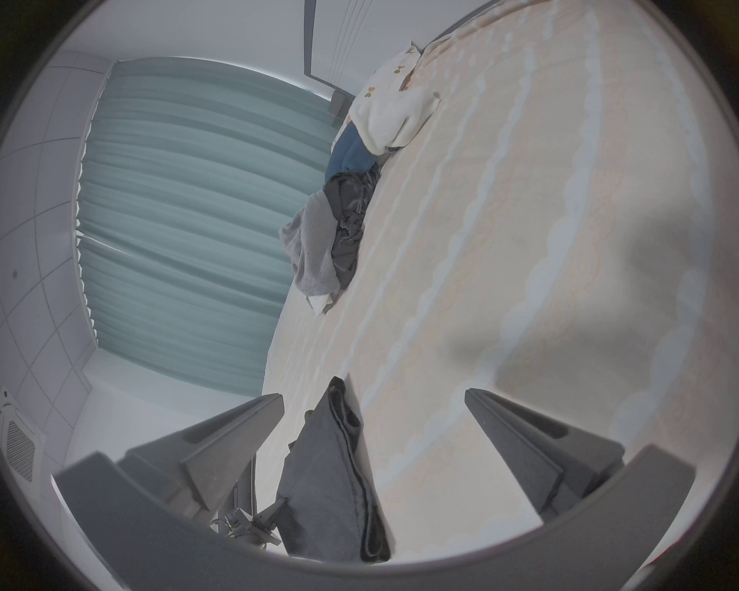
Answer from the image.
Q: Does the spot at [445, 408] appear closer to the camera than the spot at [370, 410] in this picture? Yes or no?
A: yes
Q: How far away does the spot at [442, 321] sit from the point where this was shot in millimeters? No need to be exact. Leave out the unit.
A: 147
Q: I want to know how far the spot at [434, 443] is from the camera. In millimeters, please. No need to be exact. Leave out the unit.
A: 115
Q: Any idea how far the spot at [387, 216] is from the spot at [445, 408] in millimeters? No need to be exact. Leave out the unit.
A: 258
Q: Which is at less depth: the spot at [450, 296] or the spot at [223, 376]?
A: spot at [450, 296]
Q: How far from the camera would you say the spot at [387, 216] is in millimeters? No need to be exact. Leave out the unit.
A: 286
